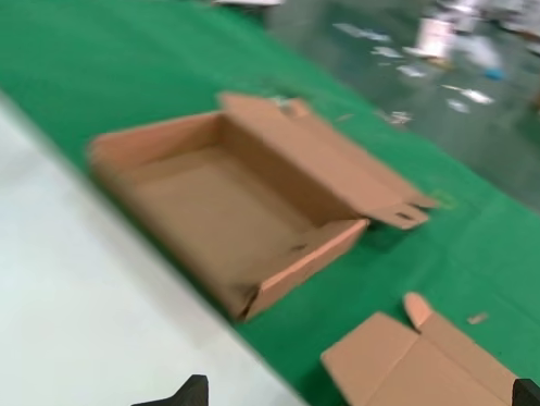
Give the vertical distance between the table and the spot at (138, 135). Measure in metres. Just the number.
0.041
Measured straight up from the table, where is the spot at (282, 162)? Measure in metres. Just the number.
0.039
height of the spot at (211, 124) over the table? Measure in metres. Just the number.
0.034
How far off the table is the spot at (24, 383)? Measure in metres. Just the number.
0.000
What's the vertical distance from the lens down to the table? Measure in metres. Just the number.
0.313
